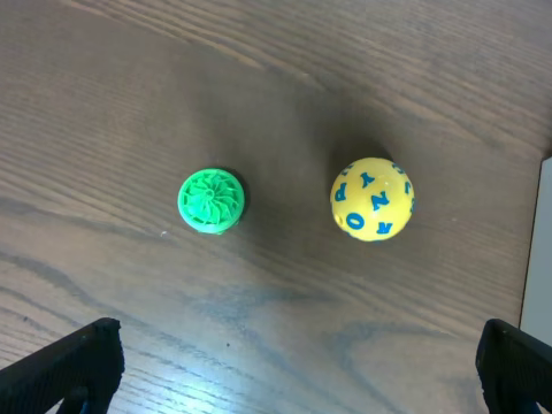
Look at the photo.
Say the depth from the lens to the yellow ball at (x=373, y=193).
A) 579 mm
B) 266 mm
B) 266 mm
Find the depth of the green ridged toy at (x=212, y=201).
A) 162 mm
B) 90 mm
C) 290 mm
C) 290 mm
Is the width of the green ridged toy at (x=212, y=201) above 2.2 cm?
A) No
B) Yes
B) Yes
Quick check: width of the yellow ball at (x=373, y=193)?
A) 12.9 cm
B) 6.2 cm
B) 6.2 cm
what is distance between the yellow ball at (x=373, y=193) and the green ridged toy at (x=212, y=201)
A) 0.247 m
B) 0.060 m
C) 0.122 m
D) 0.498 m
C) 0.122 m
